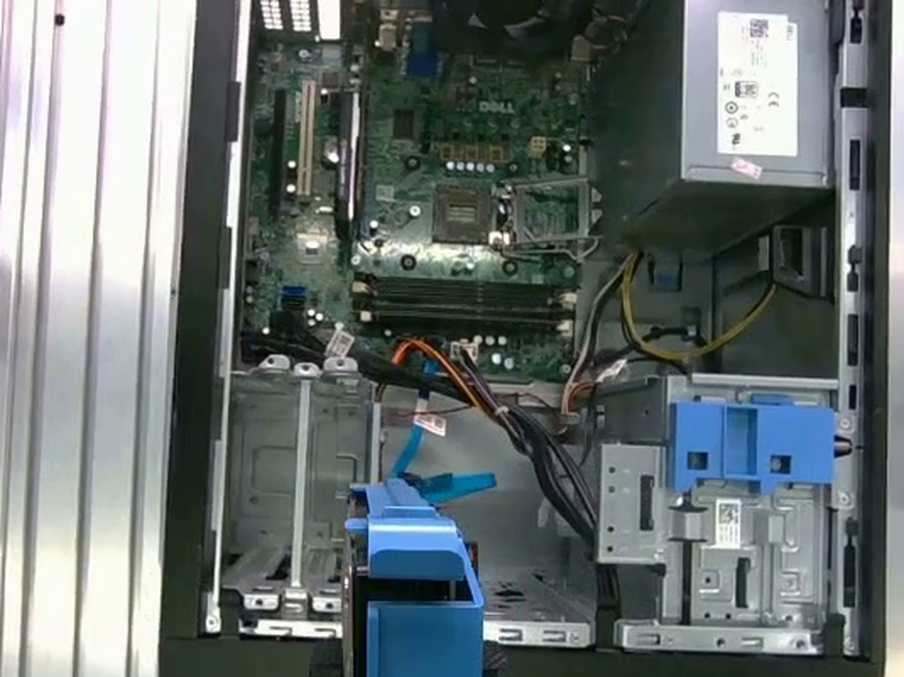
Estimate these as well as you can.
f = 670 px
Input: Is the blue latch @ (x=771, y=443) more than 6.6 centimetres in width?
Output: no
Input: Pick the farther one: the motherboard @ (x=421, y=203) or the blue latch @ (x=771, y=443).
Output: motherboard
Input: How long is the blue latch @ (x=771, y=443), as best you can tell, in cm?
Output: 8.3
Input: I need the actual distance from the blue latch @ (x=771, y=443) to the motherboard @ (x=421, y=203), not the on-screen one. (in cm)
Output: 28.3
